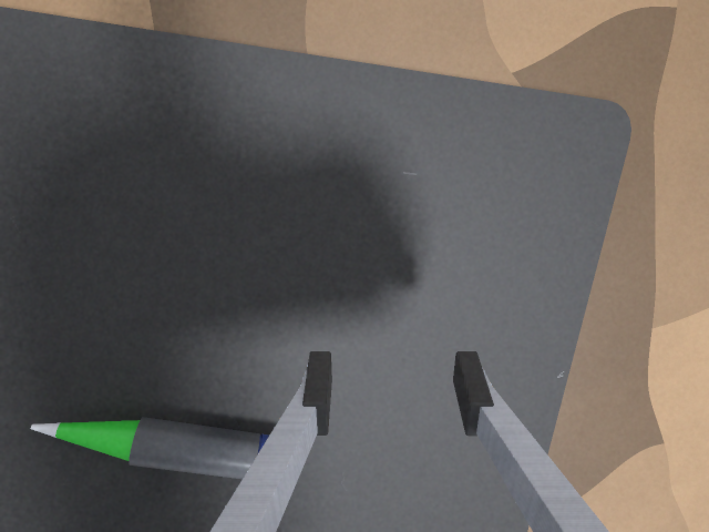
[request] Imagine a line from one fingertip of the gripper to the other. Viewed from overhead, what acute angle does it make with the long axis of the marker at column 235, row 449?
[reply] around 15°
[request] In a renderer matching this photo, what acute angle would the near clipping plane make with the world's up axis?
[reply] around 72°
